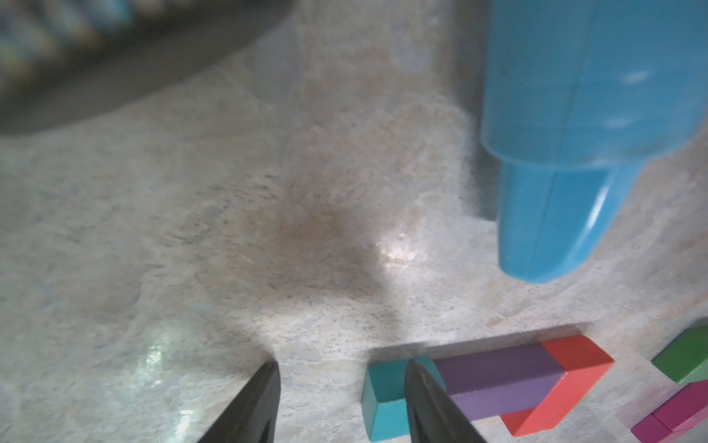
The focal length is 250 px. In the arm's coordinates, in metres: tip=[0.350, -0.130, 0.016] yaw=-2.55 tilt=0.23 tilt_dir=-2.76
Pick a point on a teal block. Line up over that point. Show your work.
Teal block: at (384, 412)
Going straight down, the gripper lands at: (343, 361)
Error right in the picture ≈ 0.013 m
Error up in the picture ≈ -0.016 m
Picture right, in the arm's axes = (cos(yaw), sin(yaw)) = (cos(-2.55), sin(-2.55)) = (-0.830, -0.558)
Picture up, in the arm's axes = (-sin(yaw), cos(yaw)) = (0.558, -0.830)
Move = error right × picture right + error up × picture up = 0.013 × (-0.830, -0.558) + (-0.016) × (0.558, -0.830) = (-0.020, 0.006) m
Goal = tip + move = (0.350, -0.130) + (-0.020, 0.006) = (0.330, -0.124) m
Distance to move = √((-0.020)² + 0.006²) = 0.021 m
Already lined up (within 0.02 m)? 0.021 ≥ 0.02, so no
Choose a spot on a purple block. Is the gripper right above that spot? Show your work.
Purple block: at (497, 382)
Going straight down, the gripper lands at: (343, 361)
Error right in the picture ≈ 0.063 m
Error up in the picture ≈ -0.014 m
Picture right, in the arm's axes = (cos(yaw), sin(yaw)) = (cos(-2.55), sin(-2.55)) = (-0.830, -0.558)
Picture up, in the arm's axes = (-sin(yaw), cos(yaw)) = (0.558, -0.830)
Move = error right × picture right + error up × picture up = 0.063 × (-0.830, -0.558) + (-0.014) × (0.558, -0.830) = (-0.060, -0.024) m
Goal = tip + move = (0.350, -0.130) + (-0.060, -0.024) = (0.290, -0.154) m
Distance to move = √((-0.060)² + (-0.024)²) = 0.065 m
Lined up (within 0.02 m)? 0.065 ≥ 0.02, so no
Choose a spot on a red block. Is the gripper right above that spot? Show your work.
Red block: at (586, 362)
Going straight down, the gripper lands at: (343, 361)
Error right in the picture ≈ 0.113 m
Error up in the picture ≈ -0.017 m
Picture right, in the arm's axes = (cos(yaw), sin(yaw)) = (cos(-2.55), sin(-2.55)) = (-0.830, -0.558)
Picture up, in the arm's axes = (-sin(yaw), cos(yaw)) = (0.558, -0.830)
Move = error right × picture right + error up × picture up = 0.113 × (-0.830, -0.558) + (-0.017) × (0.558, -0.830) = (-0.103, -0.049) m
Goal = tip + move = (0.350, -0.130) + (-0.103, -0.049) = (0.247, -0.179) m
Distance to move = √((-0.103)² + (-0.049)²) = 0.114 m
Lined up (within 0.02 m)? 0.114 ≥ 0.02, so no
